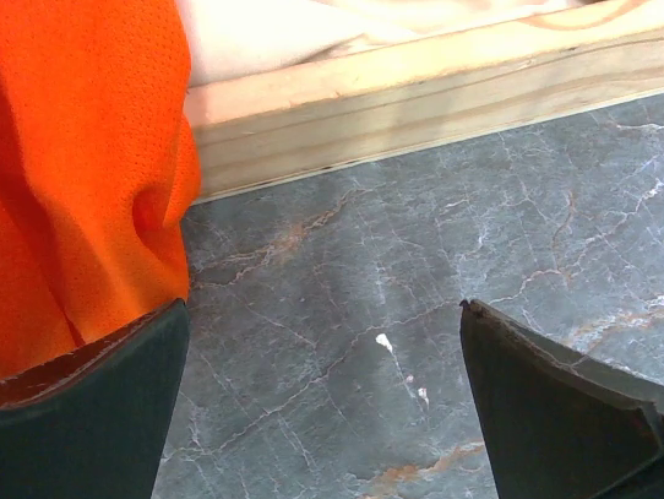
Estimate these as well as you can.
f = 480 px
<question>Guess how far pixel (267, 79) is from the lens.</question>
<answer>6.4in.</answer>
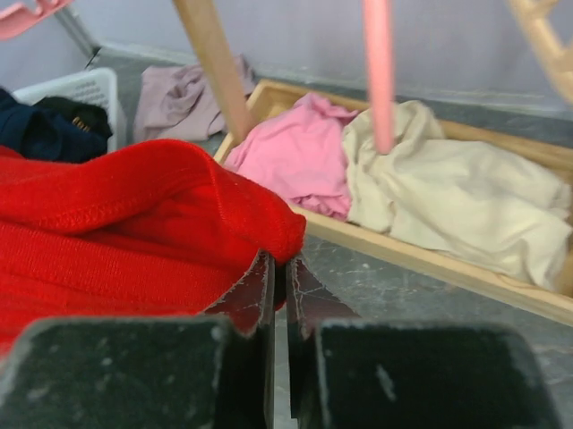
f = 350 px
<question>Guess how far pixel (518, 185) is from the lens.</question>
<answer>19.1in.</answer>
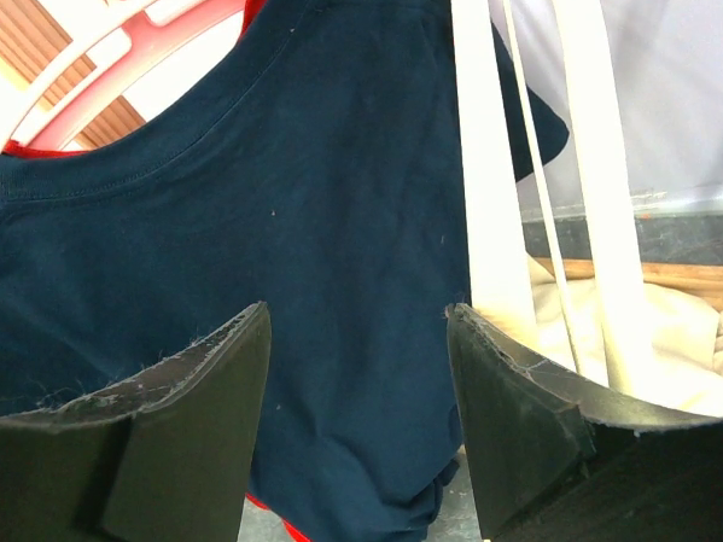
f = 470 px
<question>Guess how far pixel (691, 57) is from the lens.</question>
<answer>17.4in.</answer>
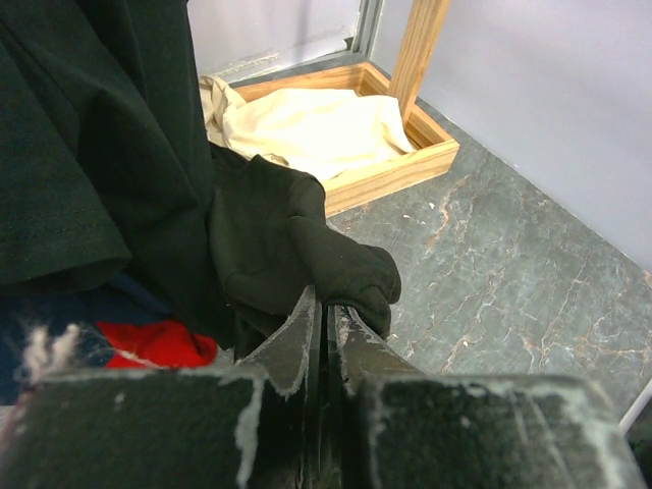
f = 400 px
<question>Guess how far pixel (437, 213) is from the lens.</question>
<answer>21.7in.</answer>
